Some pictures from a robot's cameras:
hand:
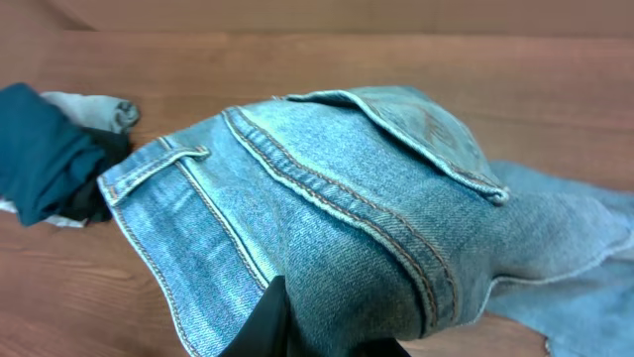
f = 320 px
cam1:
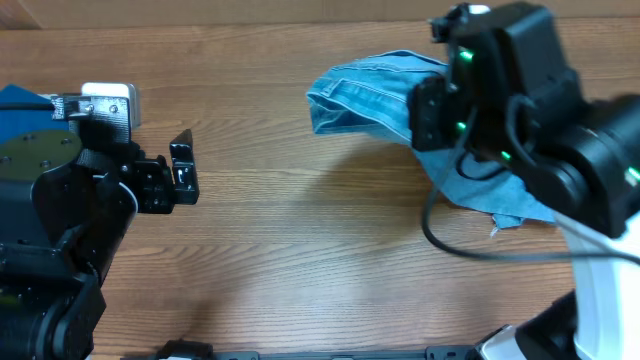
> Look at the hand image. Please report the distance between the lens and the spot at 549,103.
518mm.
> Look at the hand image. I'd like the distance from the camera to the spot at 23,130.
562mm.
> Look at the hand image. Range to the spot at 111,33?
804mm.
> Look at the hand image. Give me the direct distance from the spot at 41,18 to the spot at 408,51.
892mm.
